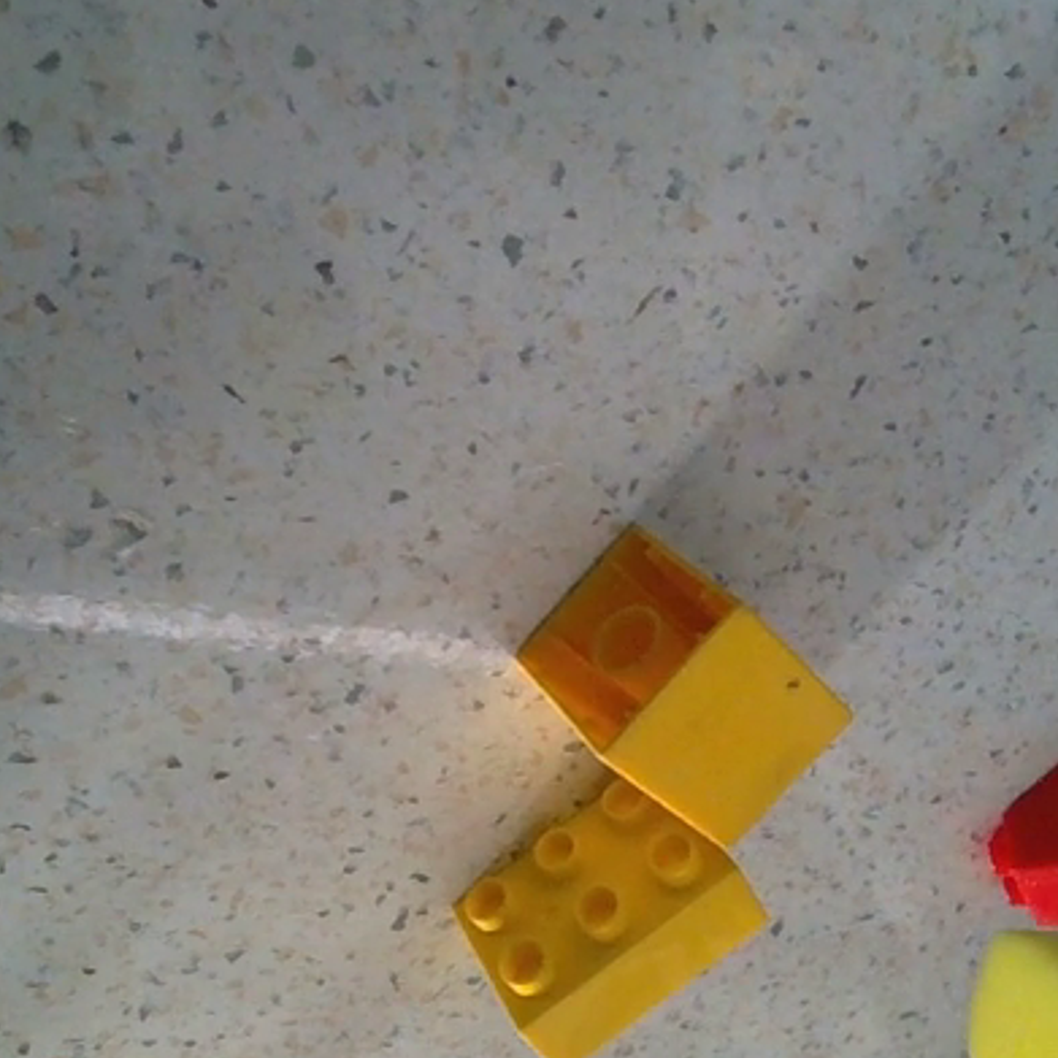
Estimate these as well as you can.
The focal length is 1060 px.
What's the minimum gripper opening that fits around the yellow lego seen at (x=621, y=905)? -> 1.8 inches.
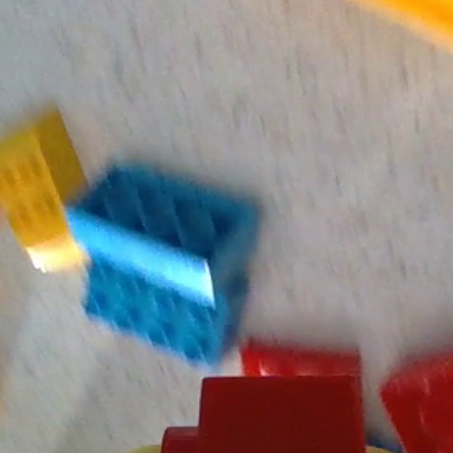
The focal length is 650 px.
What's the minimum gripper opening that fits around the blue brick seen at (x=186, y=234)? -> 1.6 inches.
